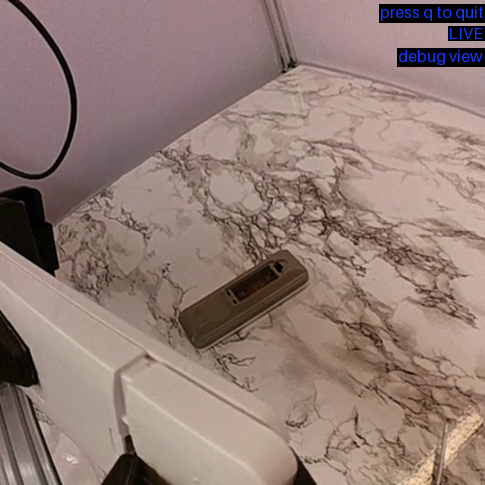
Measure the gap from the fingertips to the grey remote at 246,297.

That's about 28.0 centimetres.

